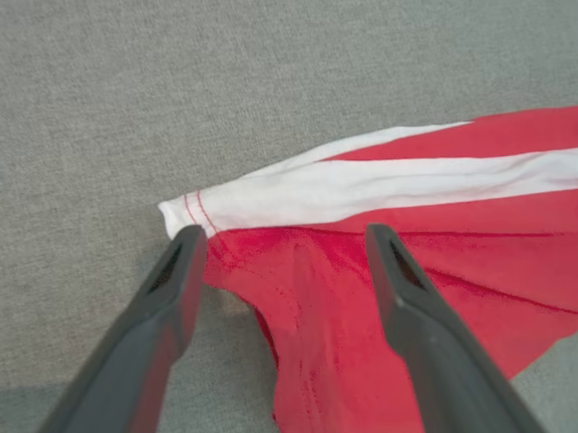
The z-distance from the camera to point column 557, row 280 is 22 cm.
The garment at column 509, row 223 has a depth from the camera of 21 cm.
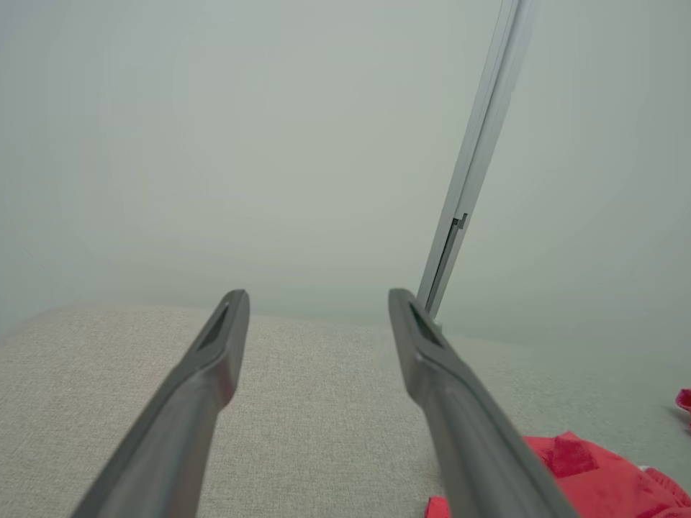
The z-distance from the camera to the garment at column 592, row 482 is 23 cm.
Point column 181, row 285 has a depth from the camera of 73 cm.
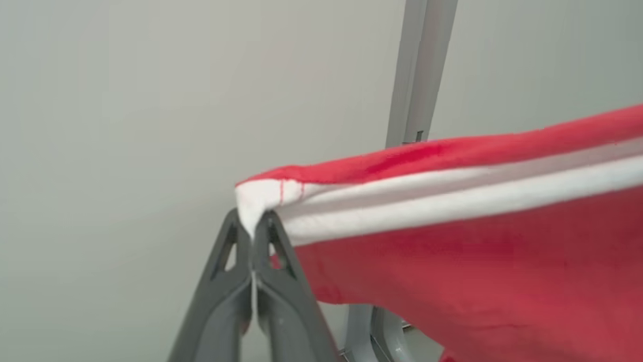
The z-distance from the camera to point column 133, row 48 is 30 cm.
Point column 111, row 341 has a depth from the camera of 44 cm.
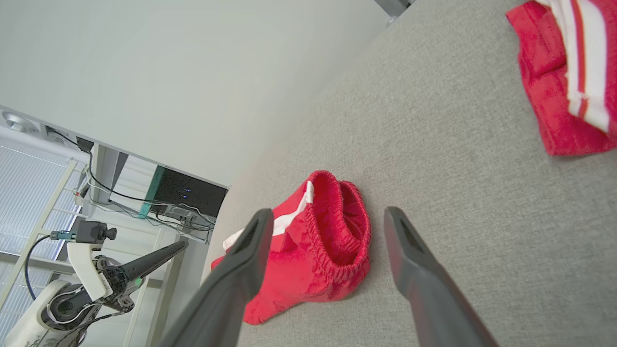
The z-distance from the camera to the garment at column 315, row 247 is 23 cm.
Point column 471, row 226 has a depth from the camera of 18 cm.
